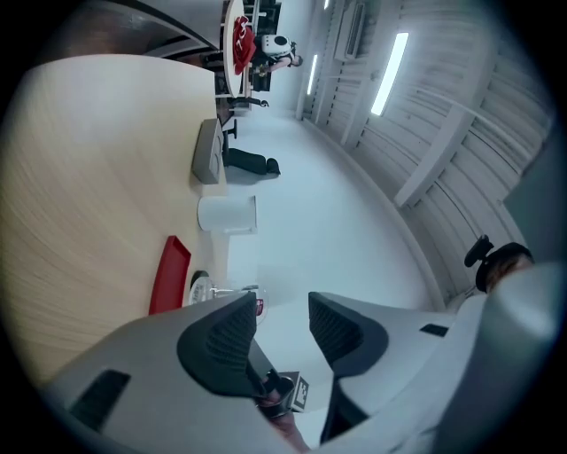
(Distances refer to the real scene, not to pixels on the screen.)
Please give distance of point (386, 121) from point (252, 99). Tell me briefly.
Somewhere around 2.8 meters.

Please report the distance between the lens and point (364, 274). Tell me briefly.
Looks like 1.0 meters.

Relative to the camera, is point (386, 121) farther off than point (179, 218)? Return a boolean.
true

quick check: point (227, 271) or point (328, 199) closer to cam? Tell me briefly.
The nearer one is point (227, 271).

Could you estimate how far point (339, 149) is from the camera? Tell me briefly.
Its depth is about 2.5 meters.

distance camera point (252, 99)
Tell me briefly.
2.4 meters.

